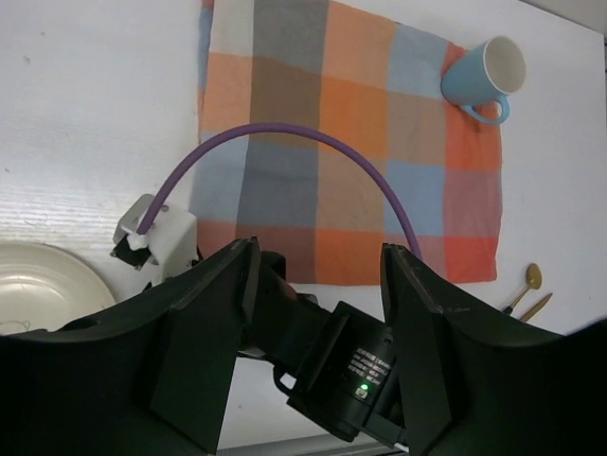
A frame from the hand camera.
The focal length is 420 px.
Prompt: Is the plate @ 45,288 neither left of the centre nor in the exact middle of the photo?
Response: no

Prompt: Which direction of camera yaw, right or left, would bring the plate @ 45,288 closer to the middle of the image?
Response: left

